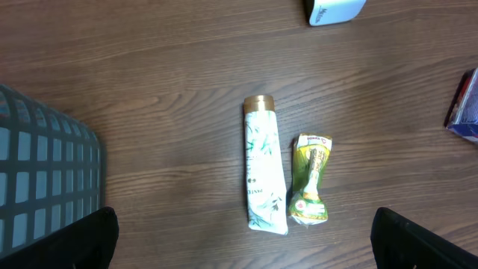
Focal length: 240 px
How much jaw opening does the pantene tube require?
52 mm
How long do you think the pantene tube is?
Best guess, 202 mm.
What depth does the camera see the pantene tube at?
360 mm from the camera.
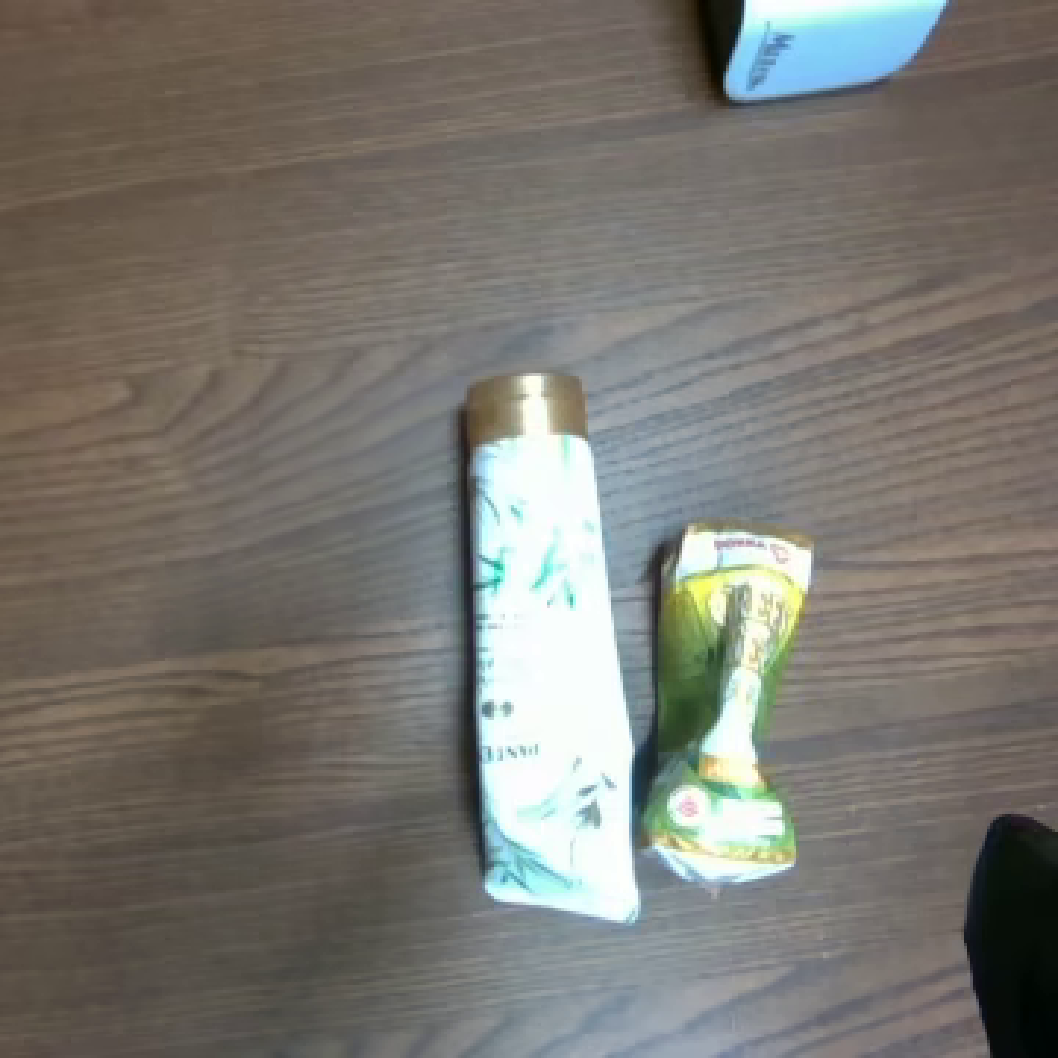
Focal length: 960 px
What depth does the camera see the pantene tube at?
361 mm from the camera.
